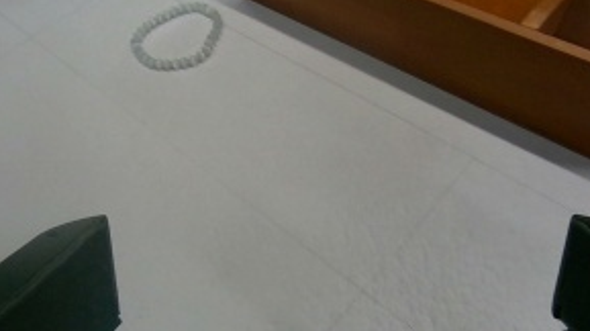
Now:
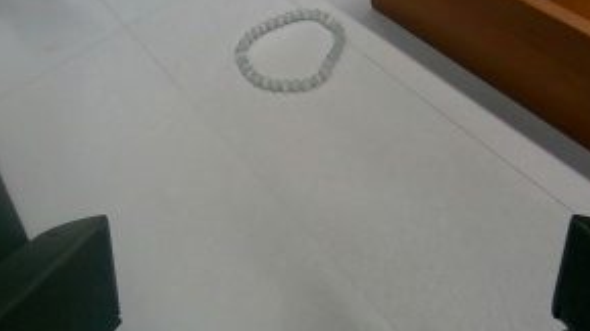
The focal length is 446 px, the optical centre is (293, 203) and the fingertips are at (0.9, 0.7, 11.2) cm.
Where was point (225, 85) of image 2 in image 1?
[125, 72]
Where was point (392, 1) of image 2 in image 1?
out of view
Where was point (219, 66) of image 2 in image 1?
[118, 57]
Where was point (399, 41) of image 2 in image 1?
[267, 19]
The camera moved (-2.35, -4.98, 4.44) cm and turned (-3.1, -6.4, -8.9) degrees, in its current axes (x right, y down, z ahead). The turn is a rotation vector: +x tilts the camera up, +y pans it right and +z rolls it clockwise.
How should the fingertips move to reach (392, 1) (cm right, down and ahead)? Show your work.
In image 1: out of view, so can't triangulate
Depth ≈ 24.9 cm
Right of the camera = (x - centre x) × depth / focal length = (392 - 293) × 24.9 / 446 = 5.5 cm
Down from the camera = (y - centre y) × depth / focal length = (1 - 203) × 24.9 / 446 = -11.3 cm
Offset = (right, down, depth) - fingertips = (5.5, -11.3, 24.9) - (0.9, 0.7, 11.2) = (4.6, -12.0, 13.7) cm
If I closed now, would that point be between the fingertips? no
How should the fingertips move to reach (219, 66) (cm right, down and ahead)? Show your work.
In image 1: (118, 57)
Lens distortion: small
Without the rotation = (118, 57) rotated by (3.1, 6.4, 8.9) degrees = (196, 14)
Shift in y = 14 - 66 = -52 px
Pixels from centre = 14 - 203 = -189 px
Depth = (focal length × move down - pixels from centre × move ahead) / shift = (446 × (-4.98) - (-189) × 4.44) / (-52) = (-2221.08 - (-839.16)) / (-52) = -1381.92 / (-52) = 26.6 cm
Right of the camera = (x - centre x) × depth / focal length = (219 - 293) × 26.6 / 446 = -4.4 cm
Down from the camera = (y - centre y) × depth / focal length = (66 - 203) × 26.6 / 446 = -8.2 cm
Offset = (right, down, depth) - fingertips = (-4.4, -8.2, 26.6) - (0.9, 0.7, 11.2) = (-5.3, -8.9, 15.4) cm
If I closed now, would that point be between the fingertips? no
